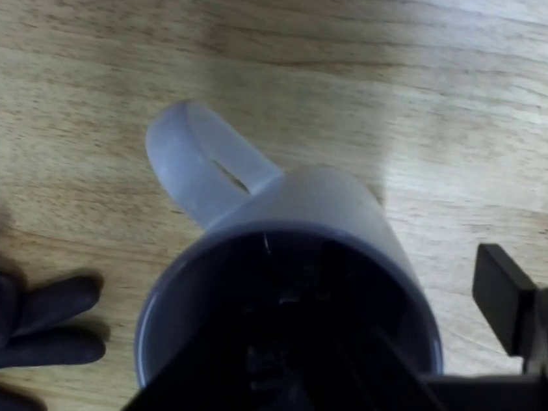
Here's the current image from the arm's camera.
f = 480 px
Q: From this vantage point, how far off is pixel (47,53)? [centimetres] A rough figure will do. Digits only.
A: 25
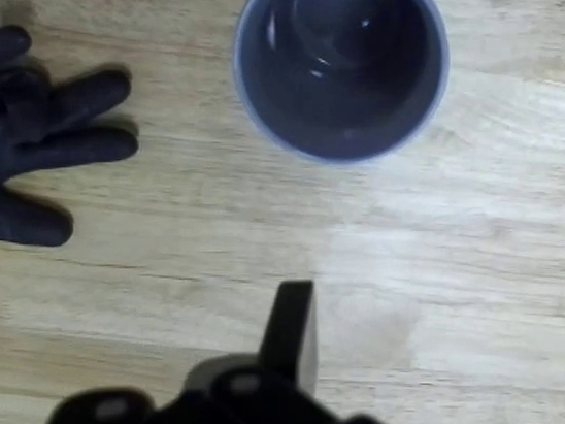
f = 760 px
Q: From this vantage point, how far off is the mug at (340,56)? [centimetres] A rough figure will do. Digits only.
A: 40
